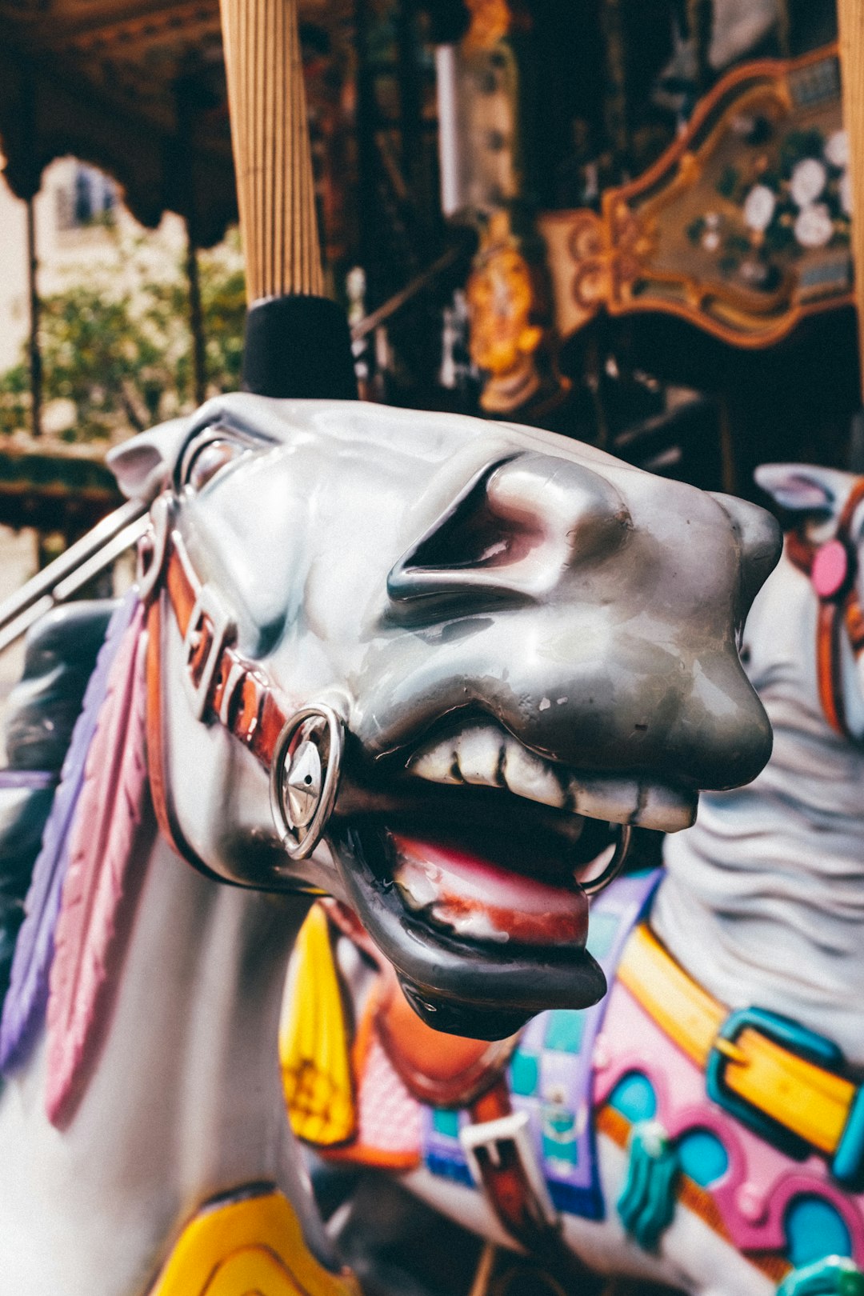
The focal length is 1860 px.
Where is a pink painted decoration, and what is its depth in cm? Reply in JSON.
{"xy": [100, 880], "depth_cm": 99.1}
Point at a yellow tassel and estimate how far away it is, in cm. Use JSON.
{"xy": [315, 1042], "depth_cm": 164.8}
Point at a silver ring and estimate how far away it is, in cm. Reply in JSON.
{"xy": [330, 761], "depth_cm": 82.4}
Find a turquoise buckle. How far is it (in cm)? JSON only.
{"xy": [794, 1046], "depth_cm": 146.3}
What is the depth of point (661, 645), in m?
0.789
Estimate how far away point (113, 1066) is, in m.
0.982
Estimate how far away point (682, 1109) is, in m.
1.503
